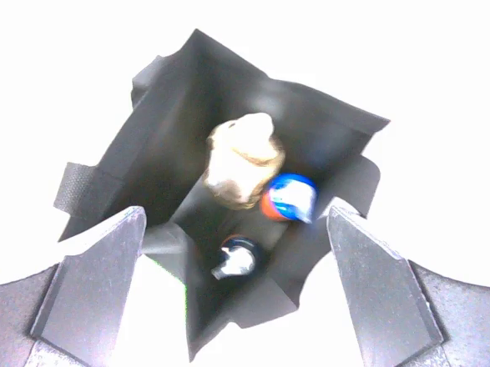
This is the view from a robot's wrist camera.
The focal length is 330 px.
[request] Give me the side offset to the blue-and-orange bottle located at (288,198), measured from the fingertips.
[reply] 0.061 m to the right
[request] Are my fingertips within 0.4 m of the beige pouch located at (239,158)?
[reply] yep
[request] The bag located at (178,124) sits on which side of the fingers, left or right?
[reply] left
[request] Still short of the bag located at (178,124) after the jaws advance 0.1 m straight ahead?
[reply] yep
